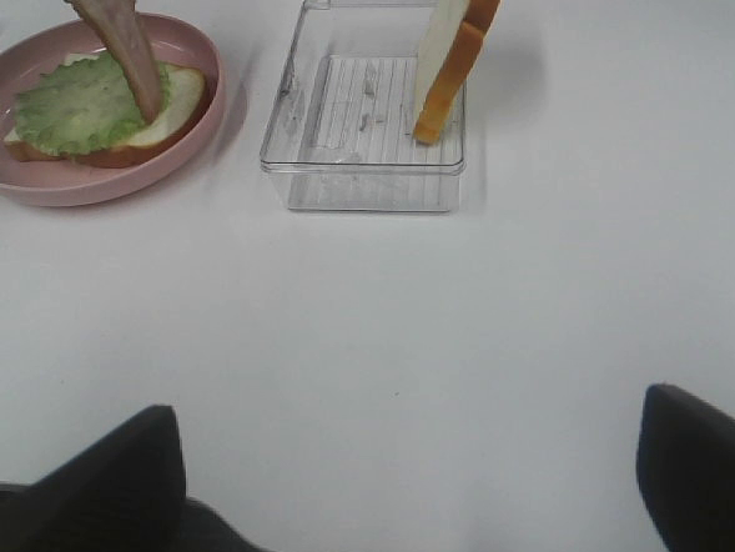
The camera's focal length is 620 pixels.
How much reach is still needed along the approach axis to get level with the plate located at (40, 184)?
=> The plate located at (40, 184): 34.7 cm.
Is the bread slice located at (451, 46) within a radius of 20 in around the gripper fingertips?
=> Yes.
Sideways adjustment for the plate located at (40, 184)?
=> My estimate is 24.8 cm left.
